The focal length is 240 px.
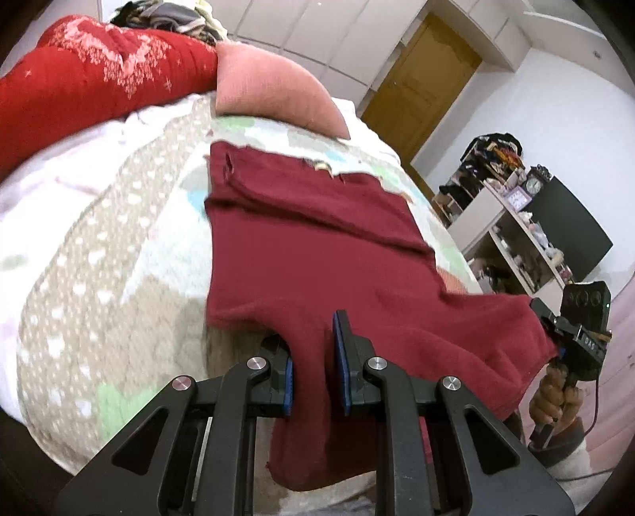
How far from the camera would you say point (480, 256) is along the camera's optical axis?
5.339 ft

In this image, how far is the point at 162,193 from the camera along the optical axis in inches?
10.07

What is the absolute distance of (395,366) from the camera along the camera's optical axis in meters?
0.08

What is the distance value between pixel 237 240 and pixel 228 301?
0.257 ft

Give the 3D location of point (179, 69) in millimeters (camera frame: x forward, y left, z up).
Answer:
(393, 330, 469)

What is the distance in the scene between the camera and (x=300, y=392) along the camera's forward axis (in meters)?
0.08

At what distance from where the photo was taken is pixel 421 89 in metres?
2.28

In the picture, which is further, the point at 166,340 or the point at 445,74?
the point at 445,74

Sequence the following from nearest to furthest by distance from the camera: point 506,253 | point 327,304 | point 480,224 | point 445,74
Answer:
point 327,304
point 506,253
point 480,224
point 445,74

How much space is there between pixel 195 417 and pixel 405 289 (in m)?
0.31

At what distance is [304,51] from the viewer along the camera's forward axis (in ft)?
4.83

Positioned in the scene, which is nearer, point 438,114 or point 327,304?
point 327,304

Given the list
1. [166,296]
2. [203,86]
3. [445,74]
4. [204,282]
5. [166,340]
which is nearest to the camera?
[166,340]

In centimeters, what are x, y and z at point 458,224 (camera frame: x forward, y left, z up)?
(170.1, -114.6, 28.9)

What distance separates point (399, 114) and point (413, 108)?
0.22 metres

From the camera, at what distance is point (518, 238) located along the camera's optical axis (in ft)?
4.45

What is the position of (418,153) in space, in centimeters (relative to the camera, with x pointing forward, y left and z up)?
(300.2, -146.5, 151.6)

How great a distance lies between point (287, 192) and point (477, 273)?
1.73m

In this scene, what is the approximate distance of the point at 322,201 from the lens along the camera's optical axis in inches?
13.72

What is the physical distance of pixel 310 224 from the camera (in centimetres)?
32.5

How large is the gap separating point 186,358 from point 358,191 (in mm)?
373

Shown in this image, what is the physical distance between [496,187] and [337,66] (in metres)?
1.71

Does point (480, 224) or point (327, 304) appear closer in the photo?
point (327, 304)
